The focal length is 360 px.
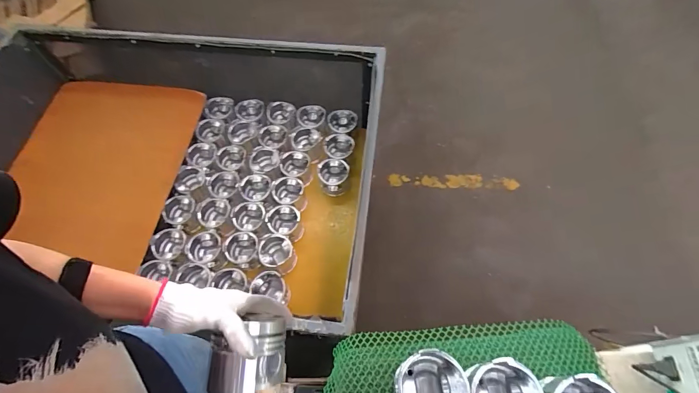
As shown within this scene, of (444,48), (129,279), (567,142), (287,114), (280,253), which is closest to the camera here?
(129,279)

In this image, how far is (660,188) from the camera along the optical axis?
4.871 ft

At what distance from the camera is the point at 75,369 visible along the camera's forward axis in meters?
0.237

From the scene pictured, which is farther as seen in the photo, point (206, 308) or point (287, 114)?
point (287, 114)

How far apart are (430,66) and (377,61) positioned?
0.880 metres

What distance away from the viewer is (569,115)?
5.317 ft

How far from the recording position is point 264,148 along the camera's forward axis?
107.9 centimetres

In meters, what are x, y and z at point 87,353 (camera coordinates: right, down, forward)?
(-0.184, 0.110, 0.250)

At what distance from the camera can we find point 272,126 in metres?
1.115

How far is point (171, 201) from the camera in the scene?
1.016 meters

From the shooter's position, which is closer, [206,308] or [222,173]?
[206,308]

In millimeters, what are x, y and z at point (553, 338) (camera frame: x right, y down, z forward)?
(310, 216, 548)

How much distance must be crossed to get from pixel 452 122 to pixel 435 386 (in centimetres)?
134.1

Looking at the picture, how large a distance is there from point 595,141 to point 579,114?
0.144 metres

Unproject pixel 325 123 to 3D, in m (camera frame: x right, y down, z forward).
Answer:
(-0.076, -0.229, 1.127)

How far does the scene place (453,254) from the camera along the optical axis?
1388mm

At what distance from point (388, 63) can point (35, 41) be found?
1.318 metres

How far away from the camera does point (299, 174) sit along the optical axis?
104.6 cm

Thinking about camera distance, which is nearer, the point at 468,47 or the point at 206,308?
the point at 206,308

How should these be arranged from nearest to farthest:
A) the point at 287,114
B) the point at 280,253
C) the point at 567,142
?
the point at 280,253
the point at 287,114
the point at 567,142

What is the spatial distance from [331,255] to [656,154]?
1481 millimetres

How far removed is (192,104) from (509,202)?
124.9 centimetres

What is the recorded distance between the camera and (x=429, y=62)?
67.70 inches
